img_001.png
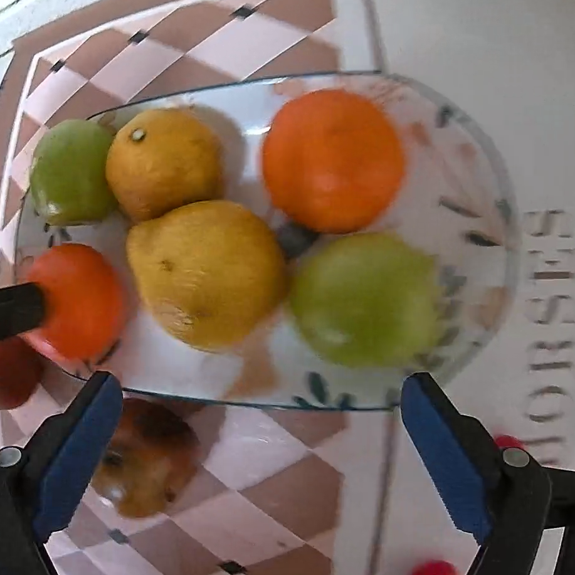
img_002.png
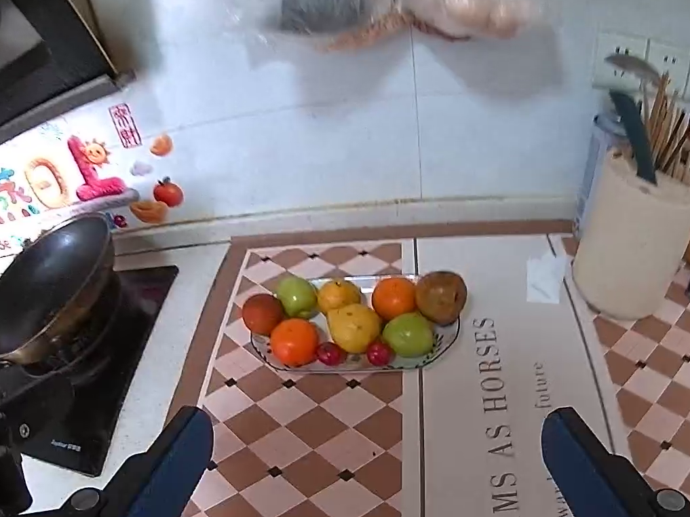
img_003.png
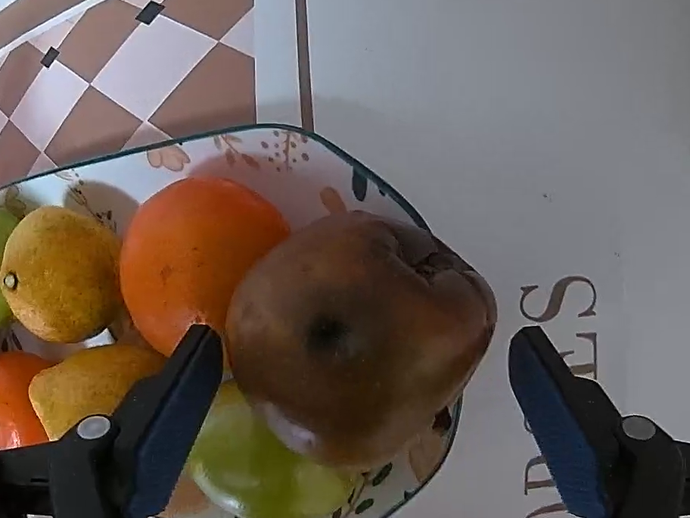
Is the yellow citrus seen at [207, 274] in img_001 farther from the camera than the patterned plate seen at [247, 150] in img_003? nope
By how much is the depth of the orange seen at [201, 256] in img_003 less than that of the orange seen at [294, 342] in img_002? 37.3cm
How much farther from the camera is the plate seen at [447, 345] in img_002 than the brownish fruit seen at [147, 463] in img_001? 35.5cm
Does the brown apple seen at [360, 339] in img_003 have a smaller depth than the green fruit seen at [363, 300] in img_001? yep
